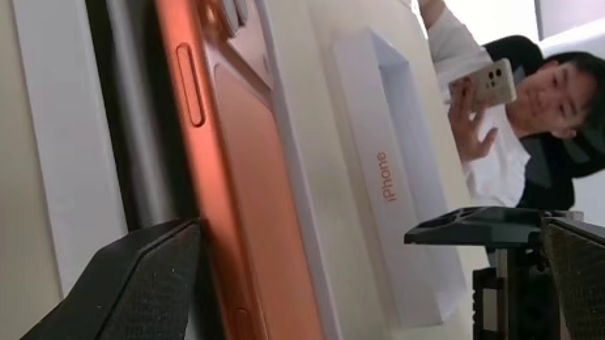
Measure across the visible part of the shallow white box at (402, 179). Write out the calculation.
True span ~ 19.1 cm
Opposite edges: (365, 30), (438, 323)
Apparent span = sqrt((438 - 365)**2 + (323 - 30)**2) = 302 px
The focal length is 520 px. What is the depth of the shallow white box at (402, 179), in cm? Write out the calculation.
Distance from the camera = focal length * true span / apparent span = 520 * 19.1 / 302 = 32.9 cm
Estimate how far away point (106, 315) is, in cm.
6.3
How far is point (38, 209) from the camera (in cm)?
10.6
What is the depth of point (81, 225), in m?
0.11
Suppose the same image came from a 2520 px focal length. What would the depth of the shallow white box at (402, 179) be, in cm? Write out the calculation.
Distance from the camera = focal length * true span / apparent span = 2520 * 19.1 / 302 = 159.4 cm
